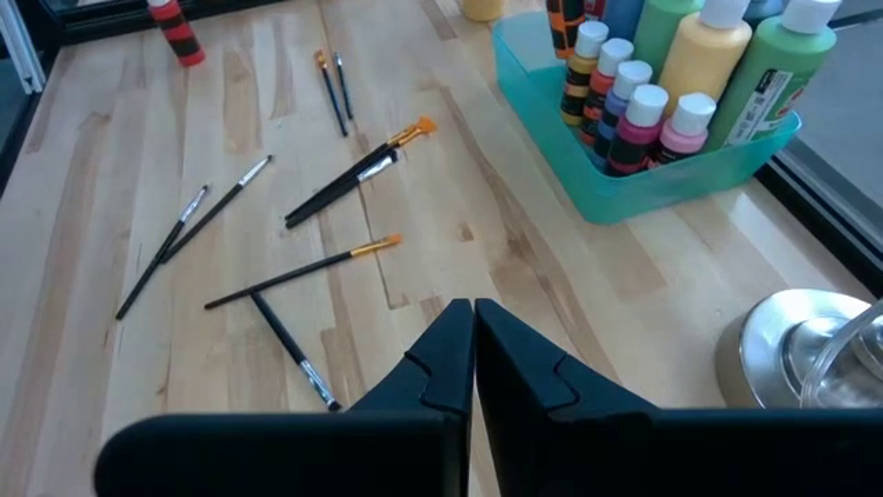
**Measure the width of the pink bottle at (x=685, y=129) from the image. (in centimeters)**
To fit around the pink bottle at (x=685, y=129), the fingers should spread 3.2 centimetres.

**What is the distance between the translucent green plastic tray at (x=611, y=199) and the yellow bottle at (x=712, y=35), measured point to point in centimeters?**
A string stretched from the translucent green plastic tray at (x=611, y=199) to the yellow bottle at (x=712, y=35) would measure 13.4 centimetres.

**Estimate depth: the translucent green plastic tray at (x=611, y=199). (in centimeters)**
In camera coordinates, the translucent green plastic tray at (x=611, y=199) has a depth of 36.2 centimetres.

